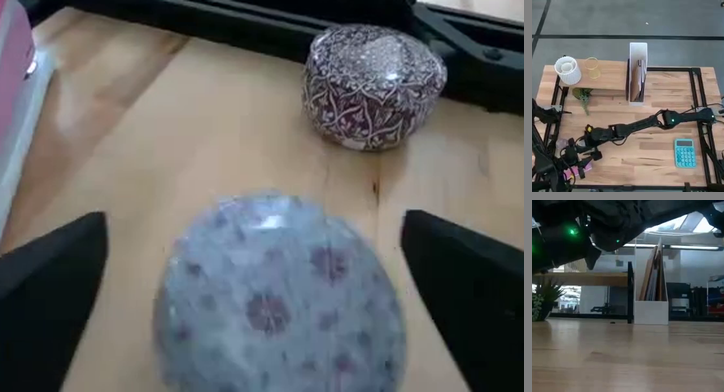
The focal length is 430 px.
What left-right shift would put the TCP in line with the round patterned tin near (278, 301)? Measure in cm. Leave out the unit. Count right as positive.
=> 0.2
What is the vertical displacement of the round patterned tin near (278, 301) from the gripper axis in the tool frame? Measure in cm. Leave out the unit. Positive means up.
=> -0.4
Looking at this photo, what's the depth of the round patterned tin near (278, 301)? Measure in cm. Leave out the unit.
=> 8.8
